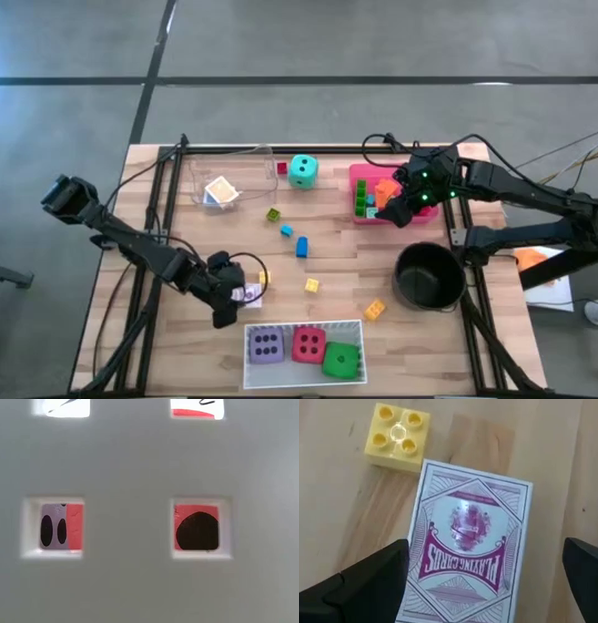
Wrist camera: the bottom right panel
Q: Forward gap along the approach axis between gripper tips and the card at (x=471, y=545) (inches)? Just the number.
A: 1.2
